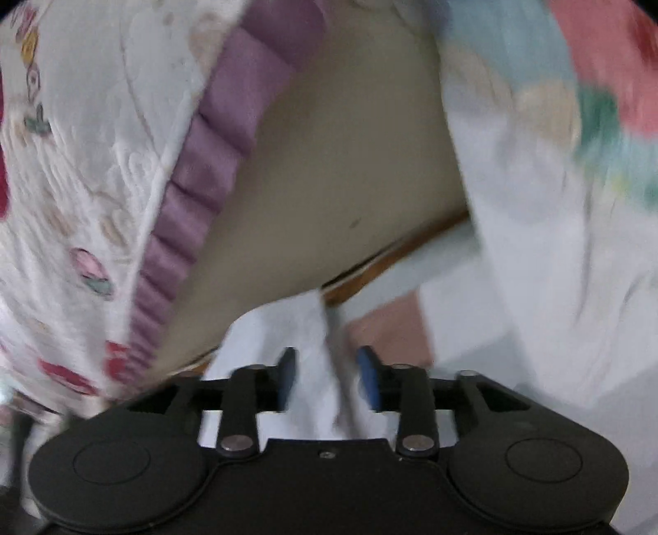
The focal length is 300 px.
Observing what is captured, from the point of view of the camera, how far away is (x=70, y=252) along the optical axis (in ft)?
0.768

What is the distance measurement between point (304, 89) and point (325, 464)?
0.154 m

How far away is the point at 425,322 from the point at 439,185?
0.286 ft

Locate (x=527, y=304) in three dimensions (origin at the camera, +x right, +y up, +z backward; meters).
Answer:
(0.093, -0.008, -0.121)

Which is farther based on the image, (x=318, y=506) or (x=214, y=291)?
(x=214, y=291)

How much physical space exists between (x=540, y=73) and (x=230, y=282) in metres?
0.259

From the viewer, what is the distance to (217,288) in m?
0.261

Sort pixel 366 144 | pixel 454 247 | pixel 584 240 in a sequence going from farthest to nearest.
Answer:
1. pixel 454 247
2. pixel 366 144
3. pixel 584 240

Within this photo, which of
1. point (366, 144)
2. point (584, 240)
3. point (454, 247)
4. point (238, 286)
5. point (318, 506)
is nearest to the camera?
point (318, 506)

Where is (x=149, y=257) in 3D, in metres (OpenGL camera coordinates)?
(-0.136, 0.023, -0.211)

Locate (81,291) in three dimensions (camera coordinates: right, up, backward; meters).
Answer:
(-0.288, -0.007, -0.280)

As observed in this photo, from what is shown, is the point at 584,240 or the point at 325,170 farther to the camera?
the point at 325,170

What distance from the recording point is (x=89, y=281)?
263 mm

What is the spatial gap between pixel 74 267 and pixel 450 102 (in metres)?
0.364

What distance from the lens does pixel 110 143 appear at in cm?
14.3

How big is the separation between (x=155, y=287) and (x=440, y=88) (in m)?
0.259

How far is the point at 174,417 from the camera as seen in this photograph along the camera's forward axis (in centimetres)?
6.2

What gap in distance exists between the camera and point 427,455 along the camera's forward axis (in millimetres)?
52

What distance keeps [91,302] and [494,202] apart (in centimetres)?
40.2

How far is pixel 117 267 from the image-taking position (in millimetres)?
232

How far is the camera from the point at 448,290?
0.607ft

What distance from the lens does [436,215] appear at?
20.0 centimetres
